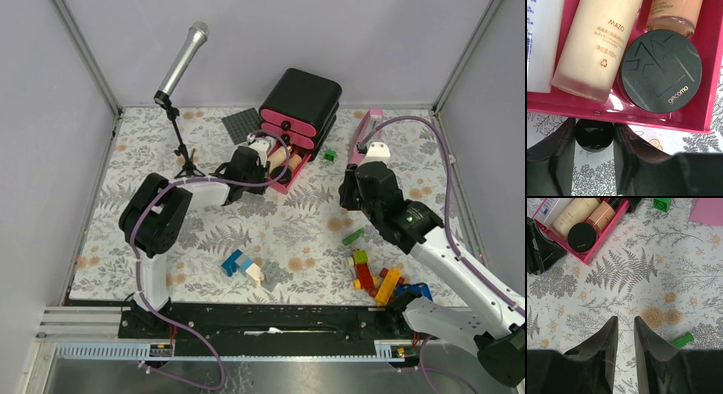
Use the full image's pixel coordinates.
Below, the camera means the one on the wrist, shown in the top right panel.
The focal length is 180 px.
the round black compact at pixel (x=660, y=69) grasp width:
0.062 meters.
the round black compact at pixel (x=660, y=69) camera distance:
0.128 meters.
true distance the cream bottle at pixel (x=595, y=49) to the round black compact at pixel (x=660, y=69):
0.051 meters.
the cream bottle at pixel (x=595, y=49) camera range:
0.112 meters.
